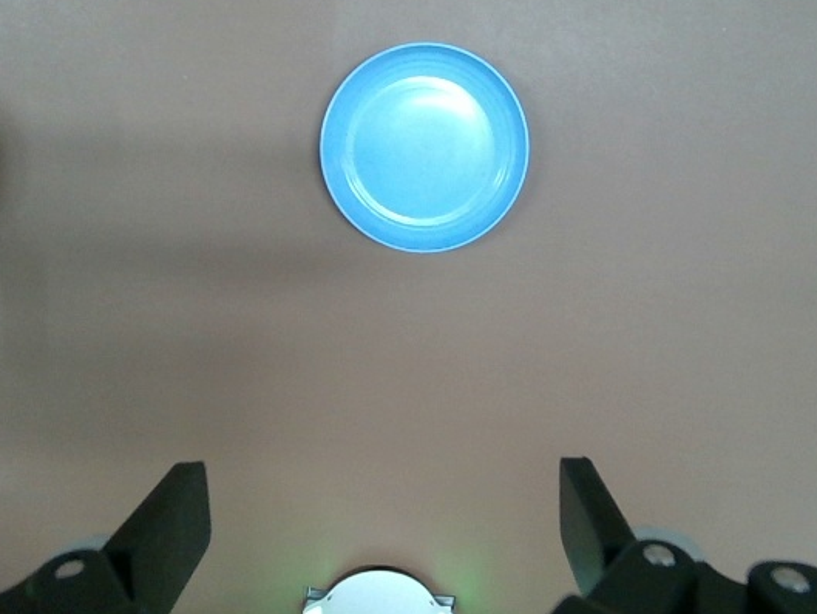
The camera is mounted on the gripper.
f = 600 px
Compared with the fingertips, the plate seen at [425, 139] sits off to the side by 1.7 centimeters to the right.
Ignoring sideways offset, the plate seen at [425, 139] is ahead of the fingertips along the gripper's axis by 43.0 centimeters.
